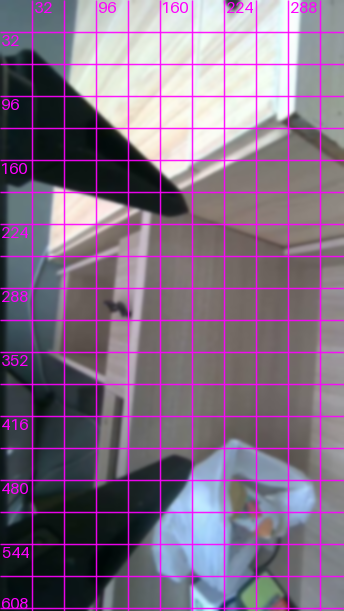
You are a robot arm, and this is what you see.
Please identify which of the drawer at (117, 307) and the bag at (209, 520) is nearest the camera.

bag

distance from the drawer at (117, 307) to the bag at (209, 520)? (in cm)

33.0

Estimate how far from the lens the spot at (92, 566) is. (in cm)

8.0

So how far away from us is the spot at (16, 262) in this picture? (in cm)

102.0

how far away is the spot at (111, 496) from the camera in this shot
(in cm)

10.1

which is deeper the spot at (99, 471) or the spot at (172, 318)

spot at (99, 471)

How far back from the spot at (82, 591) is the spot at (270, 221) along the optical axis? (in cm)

43.9

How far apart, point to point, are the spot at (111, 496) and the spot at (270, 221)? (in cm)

49.7

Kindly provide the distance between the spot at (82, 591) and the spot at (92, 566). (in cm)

0.5

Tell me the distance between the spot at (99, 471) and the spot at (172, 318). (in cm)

32.5

